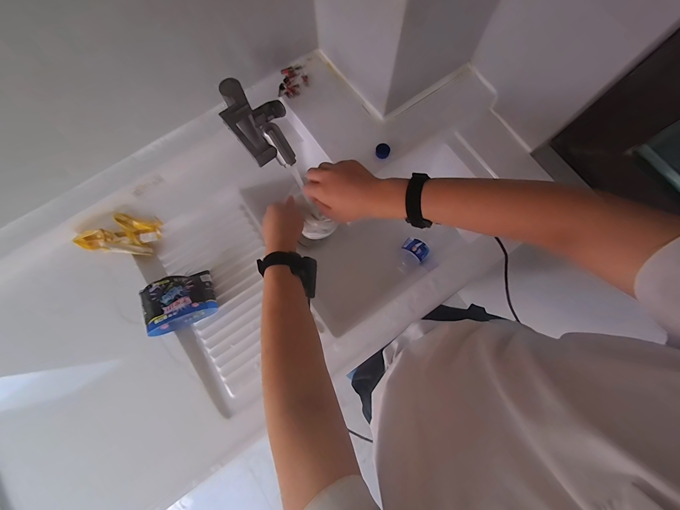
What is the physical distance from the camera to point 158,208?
64.5cm

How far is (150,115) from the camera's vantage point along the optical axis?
0.582 m

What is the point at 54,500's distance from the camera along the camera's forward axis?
0.544 m

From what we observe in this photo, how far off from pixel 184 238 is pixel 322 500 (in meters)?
0.592

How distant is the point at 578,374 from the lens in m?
0.277

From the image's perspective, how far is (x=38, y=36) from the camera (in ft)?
1.465

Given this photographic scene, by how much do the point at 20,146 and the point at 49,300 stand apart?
31.3 centimetres

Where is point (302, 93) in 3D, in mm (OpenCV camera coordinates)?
(-83, -356, 640)

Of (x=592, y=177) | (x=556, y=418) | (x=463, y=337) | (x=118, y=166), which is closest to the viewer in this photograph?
(x=556, y=418)

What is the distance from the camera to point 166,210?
0.651 metres

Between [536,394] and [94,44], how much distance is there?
2.574 ft

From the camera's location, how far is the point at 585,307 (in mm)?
458

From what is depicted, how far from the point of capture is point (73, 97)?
0.512 metres

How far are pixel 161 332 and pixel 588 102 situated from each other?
920 mm

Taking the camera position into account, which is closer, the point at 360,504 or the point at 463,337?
the point at 360,504

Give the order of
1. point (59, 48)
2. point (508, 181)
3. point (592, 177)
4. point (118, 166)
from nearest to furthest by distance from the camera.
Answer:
point (508, 181), point (59, 48), point (118, 166), point (592, 177)

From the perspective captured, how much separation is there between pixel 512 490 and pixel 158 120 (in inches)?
30.21

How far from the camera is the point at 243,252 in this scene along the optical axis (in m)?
0.625

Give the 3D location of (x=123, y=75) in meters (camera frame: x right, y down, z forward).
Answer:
(-0.391, -0.324, 0.526)

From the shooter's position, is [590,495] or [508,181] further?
[508,181]

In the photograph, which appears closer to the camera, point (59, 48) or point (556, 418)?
point (556, 418)

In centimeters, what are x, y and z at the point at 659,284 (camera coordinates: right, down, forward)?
(26.6, 2.4, 24.3)

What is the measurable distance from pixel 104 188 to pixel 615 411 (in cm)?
84.7
